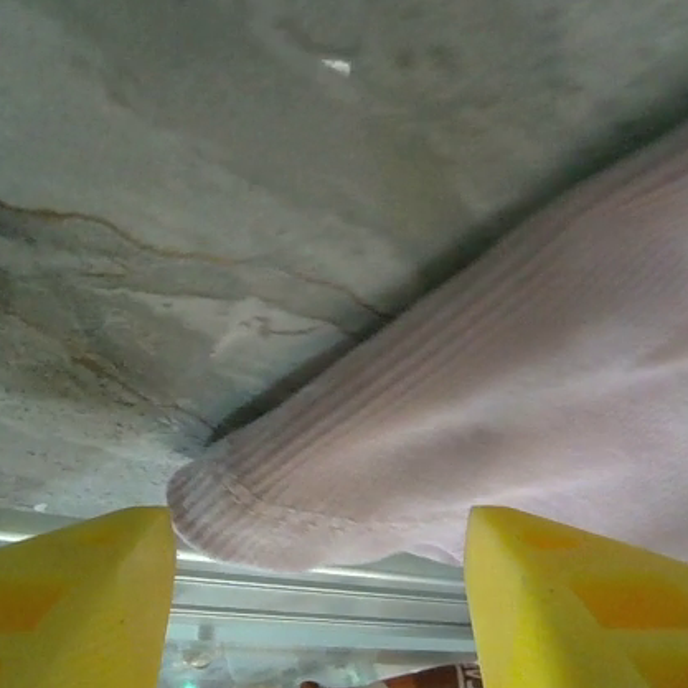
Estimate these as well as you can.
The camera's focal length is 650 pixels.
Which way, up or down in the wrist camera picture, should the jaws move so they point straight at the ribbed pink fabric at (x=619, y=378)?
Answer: up
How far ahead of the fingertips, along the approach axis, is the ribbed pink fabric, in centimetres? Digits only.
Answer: 0.8
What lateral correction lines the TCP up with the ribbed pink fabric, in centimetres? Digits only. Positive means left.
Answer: -4.2
